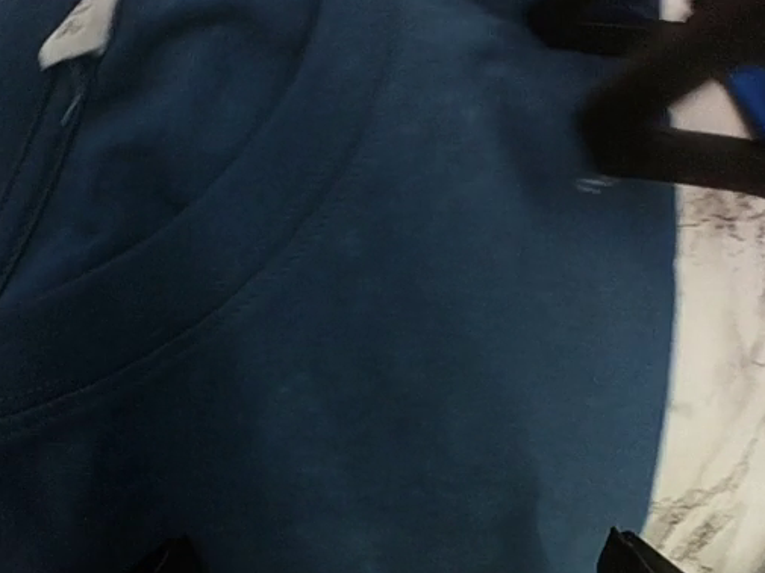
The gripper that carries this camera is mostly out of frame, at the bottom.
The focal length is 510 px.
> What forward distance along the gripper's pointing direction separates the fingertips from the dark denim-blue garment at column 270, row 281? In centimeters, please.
3.4 cm
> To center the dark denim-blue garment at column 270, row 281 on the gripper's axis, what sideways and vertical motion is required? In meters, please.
left: 0.027 m, up: 0.048 m
